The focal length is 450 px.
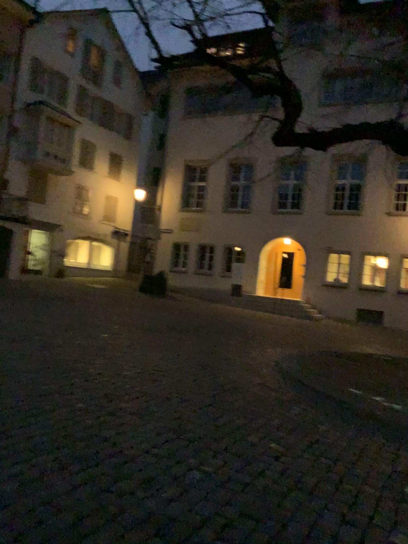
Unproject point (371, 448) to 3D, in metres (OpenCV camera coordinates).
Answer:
(1.35, 1.46, 3.62)

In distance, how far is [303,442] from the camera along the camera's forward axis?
11.9 feet

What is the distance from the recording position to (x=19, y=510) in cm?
226

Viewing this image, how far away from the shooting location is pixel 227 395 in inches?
188

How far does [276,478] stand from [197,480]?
0.53 metres

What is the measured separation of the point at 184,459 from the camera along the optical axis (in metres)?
3.06

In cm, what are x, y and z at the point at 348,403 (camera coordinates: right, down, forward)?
(157, 149, 490)

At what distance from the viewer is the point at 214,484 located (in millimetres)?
2740

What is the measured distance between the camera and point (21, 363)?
4.97m

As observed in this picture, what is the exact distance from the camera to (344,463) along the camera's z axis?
3271 mm

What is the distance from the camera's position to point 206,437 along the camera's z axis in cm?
350

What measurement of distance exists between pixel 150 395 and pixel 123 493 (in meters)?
1.91

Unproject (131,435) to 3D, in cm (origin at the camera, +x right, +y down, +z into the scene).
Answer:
(-53, 126, 336)

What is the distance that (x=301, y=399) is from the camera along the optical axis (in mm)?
4930
